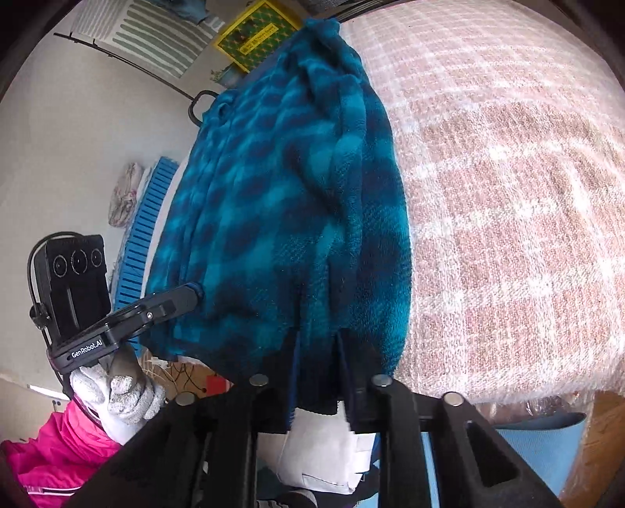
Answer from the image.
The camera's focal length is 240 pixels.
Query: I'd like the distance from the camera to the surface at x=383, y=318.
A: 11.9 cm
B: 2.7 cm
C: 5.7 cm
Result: A
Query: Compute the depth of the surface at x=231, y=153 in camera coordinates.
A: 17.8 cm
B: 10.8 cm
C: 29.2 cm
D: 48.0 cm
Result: C
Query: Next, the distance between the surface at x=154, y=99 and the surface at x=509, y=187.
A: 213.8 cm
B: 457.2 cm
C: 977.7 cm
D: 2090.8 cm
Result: A
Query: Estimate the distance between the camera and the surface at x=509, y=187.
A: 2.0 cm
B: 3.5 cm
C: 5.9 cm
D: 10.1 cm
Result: D
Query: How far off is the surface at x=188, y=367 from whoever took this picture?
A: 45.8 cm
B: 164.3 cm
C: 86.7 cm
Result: C
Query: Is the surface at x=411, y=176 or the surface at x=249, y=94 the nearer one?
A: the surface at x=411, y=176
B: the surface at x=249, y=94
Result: A
